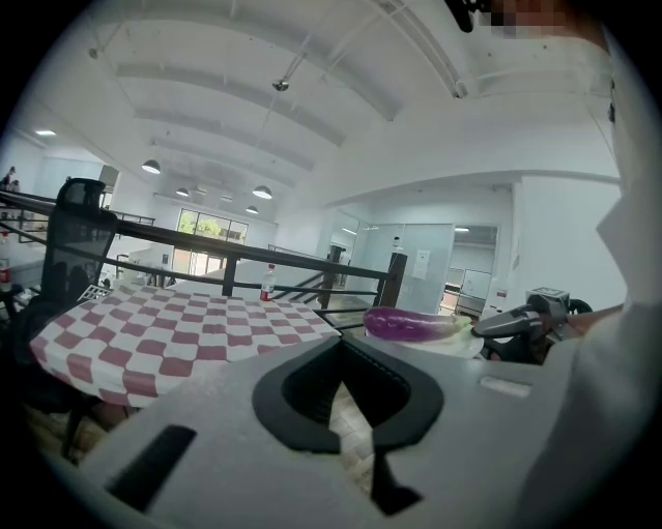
**Question:** Estimate how far from the lens the spot at pixel [426, 289] is. [meters] Roughly is fine.
**Answer:** Roughly 3.3 m.

**Question:** Pick the nearer of the spot at pixel [216, 263] and the spot at pixel [219, 245].
**Answer:** the spot at pixel [219, 245]

**Question:** Judging from the image, how far is the spot at pixel [219, 245] from the spot at pixel [216, 263] in meters? Roughly is fine.
**Answer:** approx 6.6 m

**Question:** Tell me the distance from the viewpoint to the spot at pixel [326, 324]. [meters] Roughly is fine.
**Answer:** About 0.8 m from the camera.

**Question:** I want to know how far the spot at pixel [233, 143] is from the camera. [meters] Roughly is fine.
**Answer:** Its depth is about 3.4 m.

**Question:** What is the distance between the camera and the spot at pixel [252, 354] in meters? Roughly is fine.
**Answer:** About 0.4 m.

**Question:** How far is the spot at pixel [314, 214] from where the picture was taken in meters? Roughly is fine.
**Answer:** Estimated at 4.3 m.

